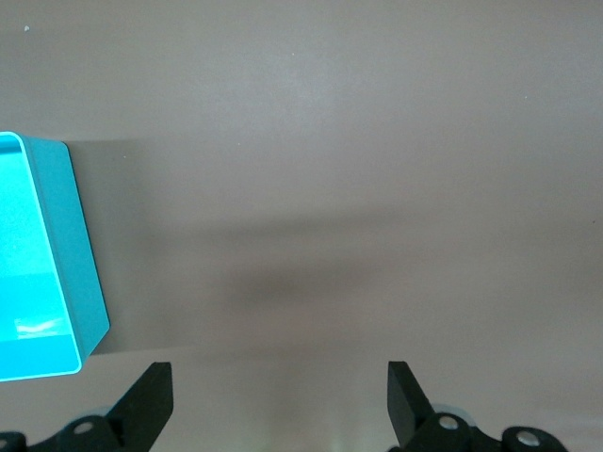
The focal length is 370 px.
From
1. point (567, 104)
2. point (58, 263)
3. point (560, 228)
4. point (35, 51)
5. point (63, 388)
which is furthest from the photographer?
point (63, 388)

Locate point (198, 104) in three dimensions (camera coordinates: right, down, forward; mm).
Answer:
(-150, -177, 515)

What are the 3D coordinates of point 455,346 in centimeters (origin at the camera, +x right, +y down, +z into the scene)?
(25.6, 19.7, 61.6)

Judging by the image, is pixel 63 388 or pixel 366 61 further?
pixel 63 388

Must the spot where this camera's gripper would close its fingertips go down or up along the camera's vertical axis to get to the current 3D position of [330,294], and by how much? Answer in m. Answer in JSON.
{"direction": "down", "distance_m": 0.041}

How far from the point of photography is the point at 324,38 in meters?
0.50

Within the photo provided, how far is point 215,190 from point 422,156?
312mm

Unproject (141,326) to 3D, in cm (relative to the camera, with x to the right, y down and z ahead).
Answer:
(-26.5, 15.7, 59.2)

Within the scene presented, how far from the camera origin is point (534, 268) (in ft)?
1.93

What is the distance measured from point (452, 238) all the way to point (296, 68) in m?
0.35

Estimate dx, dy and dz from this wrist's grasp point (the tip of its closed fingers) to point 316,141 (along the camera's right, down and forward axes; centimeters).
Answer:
(2.7, -19.1, 36.7)

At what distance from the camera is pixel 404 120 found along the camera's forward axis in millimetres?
528

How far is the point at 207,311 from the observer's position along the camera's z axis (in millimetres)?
589

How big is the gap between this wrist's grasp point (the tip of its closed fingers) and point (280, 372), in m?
0.49

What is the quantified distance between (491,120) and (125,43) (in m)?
0.53

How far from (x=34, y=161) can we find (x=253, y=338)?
0.39m

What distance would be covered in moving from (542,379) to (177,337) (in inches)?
24.96

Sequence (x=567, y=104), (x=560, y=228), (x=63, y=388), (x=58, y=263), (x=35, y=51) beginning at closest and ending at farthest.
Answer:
(x=58, y=263), (x=35, y=51), (x=567, y=104), (x=560, y=228), (x=63, y=388)

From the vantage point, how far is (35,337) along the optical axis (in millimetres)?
585

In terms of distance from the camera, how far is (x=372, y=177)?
0.55m

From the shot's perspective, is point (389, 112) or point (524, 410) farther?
point (524, 410)

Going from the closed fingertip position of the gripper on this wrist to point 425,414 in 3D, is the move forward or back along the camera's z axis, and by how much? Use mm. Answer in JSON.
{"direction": "back", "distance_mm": 51}

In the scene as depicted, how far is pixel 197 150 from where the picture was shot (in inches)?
20.84

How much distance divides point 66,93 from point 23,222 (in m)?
0.20

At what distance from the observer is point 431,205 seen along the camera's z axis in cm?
55.8

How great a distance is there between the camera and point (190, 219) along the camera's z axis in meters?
0.55

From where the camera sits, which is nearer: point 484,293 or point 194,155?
point 194,155
